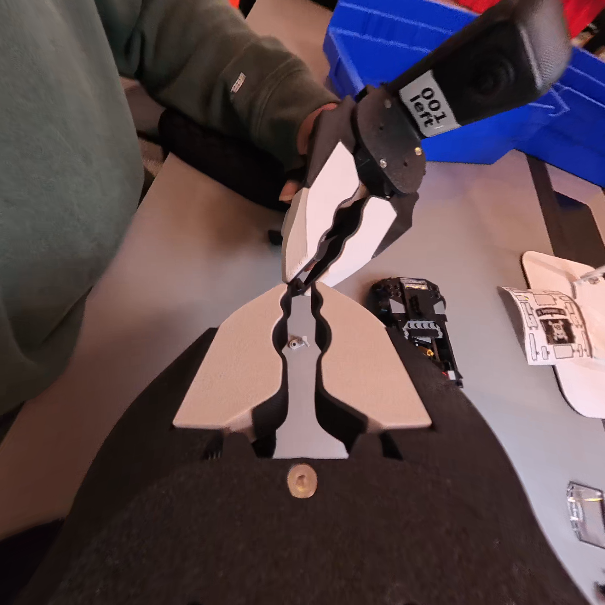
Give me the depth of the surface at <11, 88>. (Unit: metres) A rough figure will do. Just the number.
0.12
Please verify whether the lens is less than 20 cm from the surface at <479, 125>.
No.
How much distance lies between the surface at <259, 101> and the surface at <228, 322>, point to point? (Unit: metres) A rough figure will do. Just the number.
0.24
